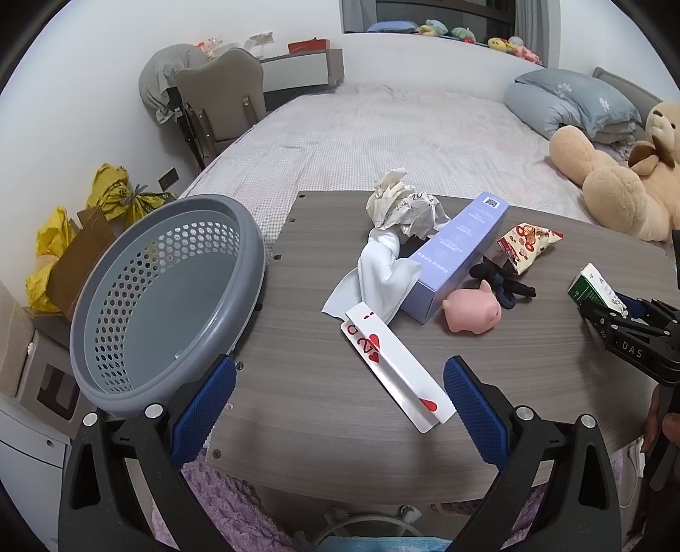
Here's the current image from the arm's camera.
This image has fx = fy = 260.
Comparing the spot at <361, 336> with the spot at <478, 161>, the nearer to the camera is the spot at <361, 336>.
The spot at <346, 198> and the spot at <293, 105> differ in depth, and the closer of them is the spot at <346, 198>.
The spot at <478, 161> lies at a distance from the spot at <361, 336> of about 63.0 centimeters.
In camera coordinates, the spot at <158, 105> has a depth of 89.4 centimeters.
